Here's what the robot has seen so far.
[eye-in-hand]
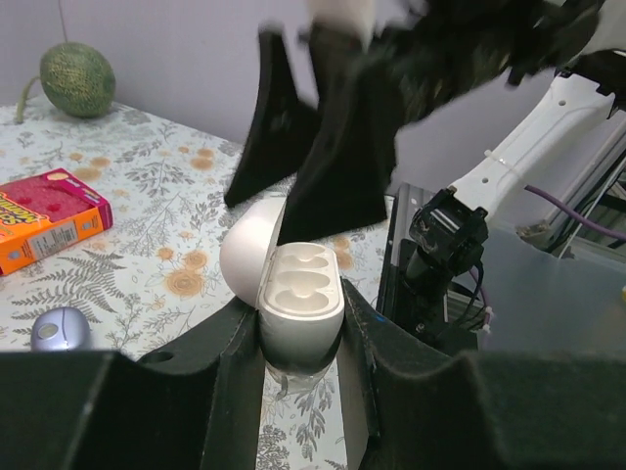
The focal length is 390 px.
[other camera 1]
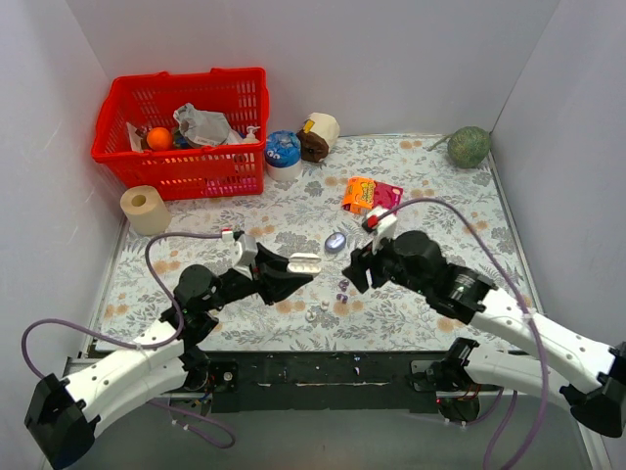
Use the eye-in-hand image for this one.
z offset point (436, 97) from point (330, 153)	3.9 cm
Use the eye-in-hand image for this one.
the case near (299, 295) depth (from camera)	10.8 cm
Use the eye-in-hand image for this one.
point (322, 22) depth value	21.8 cm
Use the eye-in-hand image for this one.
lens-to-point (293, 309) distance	10.1 cm
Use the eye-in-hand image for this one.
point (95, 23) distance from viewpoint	74.0 cm
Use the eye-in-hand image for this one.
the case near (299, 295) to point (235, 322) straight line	2.0 cm
